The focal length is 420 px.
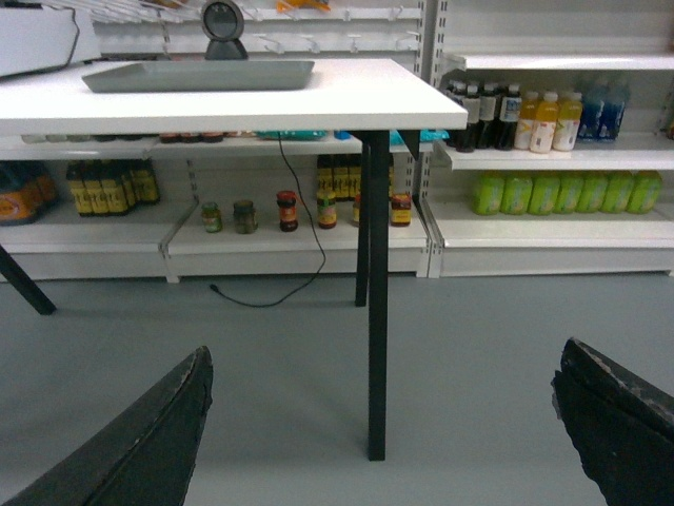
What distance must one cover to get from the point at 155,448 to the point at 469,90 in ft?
4.88

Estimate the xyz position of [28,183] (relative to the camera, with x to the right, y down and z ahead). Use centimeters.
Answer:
(-118.6, -28.9, 157.9)

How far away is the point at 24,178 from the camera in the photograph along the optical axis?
156.9 cm

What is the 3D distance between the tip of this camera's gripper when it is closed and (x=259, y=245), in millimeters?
1387

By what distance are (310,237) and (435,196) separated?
62.0 cm

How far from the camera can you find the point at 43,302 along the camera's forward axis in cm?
136.0

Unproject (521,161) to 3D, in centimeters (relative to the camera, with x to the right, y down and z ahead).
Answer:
(58.1, -32.5, 138.0)

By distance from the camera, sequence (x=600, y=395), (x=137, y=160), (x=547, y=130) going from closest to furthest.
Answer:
1. (x=600, y=395)
2. (x=547, y=130)
3. (x=137, y=160)

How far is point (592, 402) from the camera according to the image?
3.38 inches

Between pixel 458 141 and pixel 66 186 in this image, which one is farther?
pixel 66 186

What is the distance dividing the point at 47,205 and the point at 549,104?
1914 millimetres

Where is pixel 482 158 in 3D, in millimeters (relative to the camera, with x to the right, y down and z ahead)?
(455, -336, 1386)

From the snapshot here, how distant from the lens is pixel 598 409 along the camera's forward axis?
0.08 meters

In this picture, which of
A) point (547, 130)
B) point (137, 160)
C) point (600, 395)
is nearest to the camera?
point (600, 395)

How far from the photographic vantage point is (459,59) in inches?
49.93

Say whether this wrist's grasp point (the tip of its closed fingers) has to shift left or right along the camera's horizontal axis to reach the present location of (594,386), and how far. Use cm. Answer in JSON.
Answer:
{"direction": "right", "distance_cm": 4.2}

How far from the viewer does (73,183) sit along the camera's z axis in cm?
156.5

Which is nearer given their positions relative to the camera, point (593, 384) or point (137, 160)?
point (593, 384)

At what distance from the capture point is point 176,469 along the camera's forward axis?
8.2 centimetres

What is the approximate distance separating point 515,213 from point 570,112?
39.4 centimetres

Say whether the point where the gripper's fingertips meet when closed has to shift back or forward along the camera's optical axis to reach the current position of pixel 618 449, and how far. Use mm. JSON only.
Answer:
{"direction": "back", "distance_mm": 22}

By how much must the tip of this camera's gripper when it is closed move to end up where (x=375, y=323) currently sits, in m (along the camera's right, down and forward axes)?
(0.053, 0.102, 0.749)

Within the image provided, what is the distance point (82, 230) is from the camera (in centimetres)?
154.0

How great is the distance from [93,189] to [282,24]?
922 mm

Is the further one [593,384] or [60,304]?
[60,304]

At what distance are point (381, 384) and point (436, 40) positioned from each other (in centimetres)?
125.7

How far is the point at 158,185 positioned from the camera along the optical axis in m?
1.76
